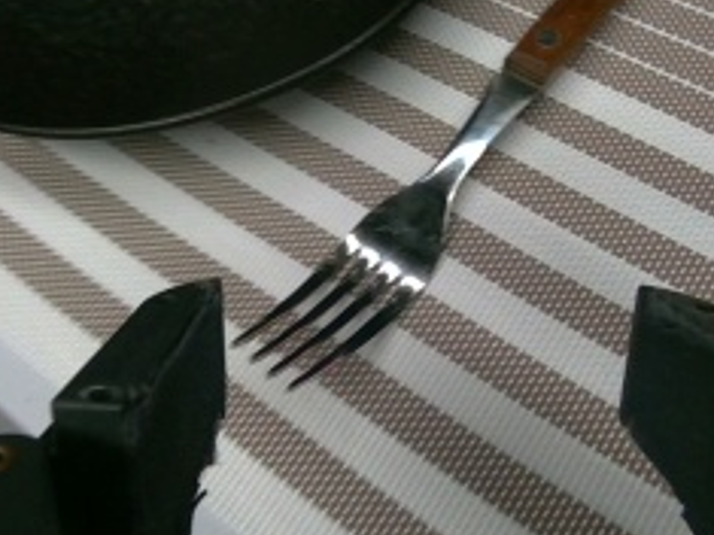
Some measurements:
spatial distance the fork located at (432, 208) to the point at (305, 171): 1.5 in
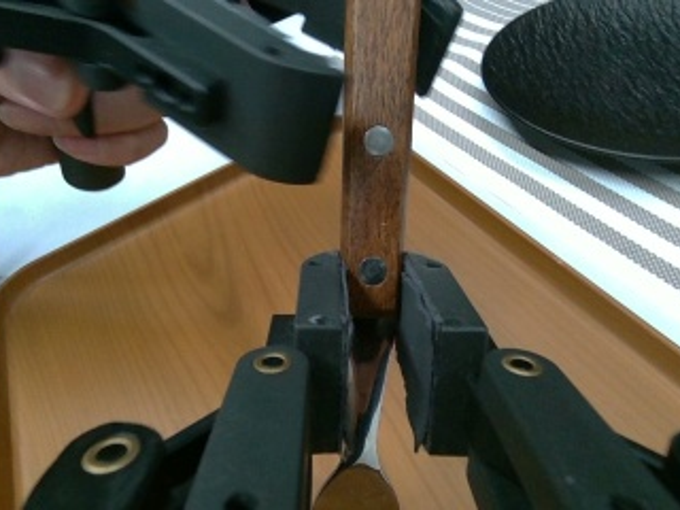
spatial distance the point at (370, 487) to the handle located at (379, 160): 2.4 in
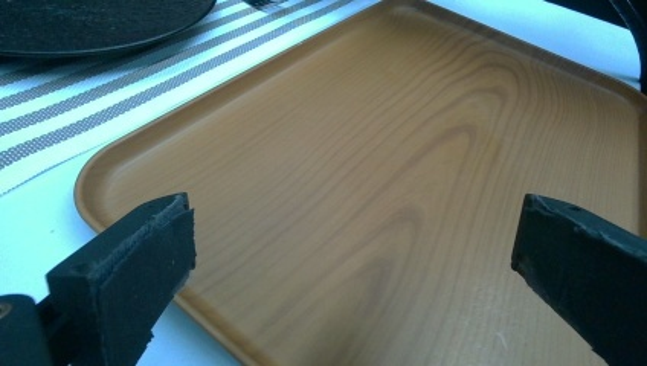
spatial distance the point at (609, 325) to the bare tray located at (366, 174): 5.6 in
